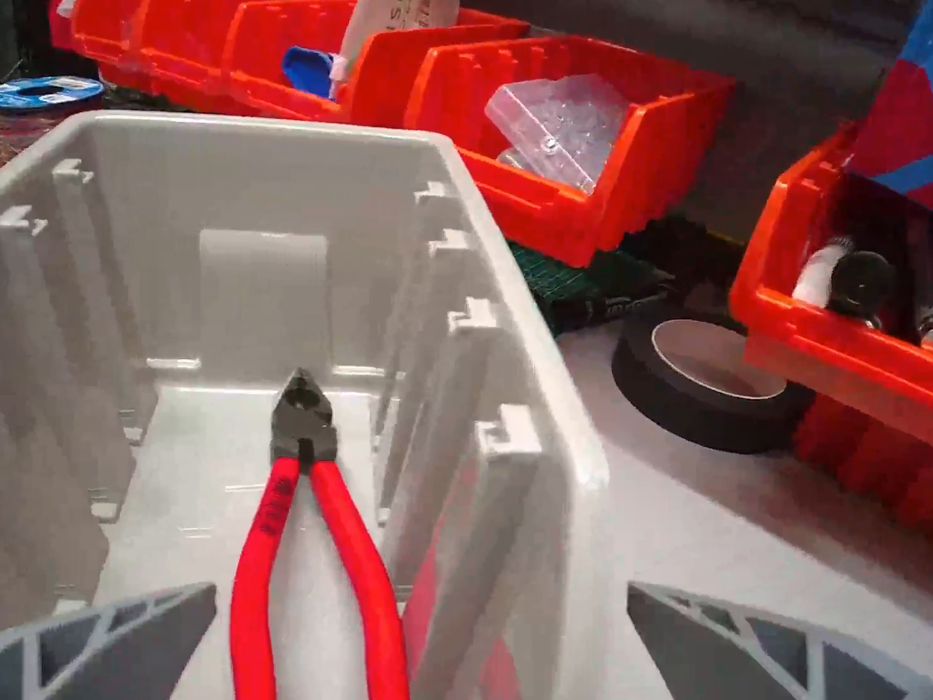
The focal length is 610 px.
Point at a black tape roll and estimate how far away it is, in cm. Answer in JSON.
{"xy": [682, 373], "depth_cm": 32.0}
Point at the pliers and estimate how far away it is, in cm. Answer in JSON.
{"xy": [301, 421], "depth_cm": 25.5}
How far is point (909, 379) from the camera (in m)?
0.18
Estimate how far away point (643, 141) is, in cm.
22.6
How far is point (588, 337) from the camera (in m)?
0.39
